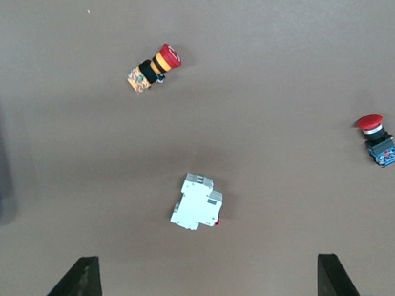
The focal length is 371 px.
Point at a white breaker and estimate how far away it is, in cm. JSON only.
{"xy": [195, 202], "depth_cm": 56.9}
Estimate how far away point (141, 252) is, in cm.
62.4
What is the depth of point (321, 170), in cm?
59.5
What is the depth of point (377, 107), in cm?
57.3
